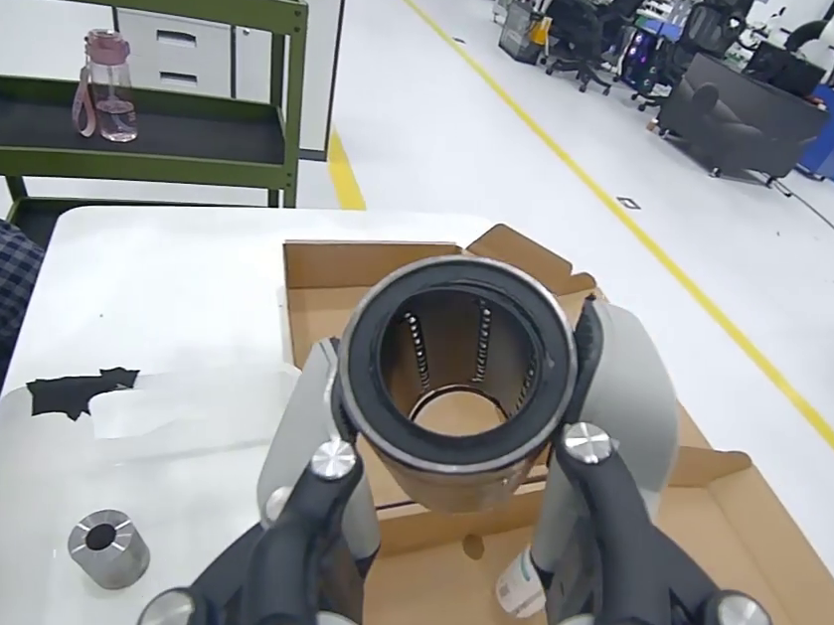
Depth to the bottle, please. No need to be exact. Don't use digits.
Fourteen inches.
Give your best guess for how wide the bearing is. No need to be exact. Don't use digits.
Two inches.
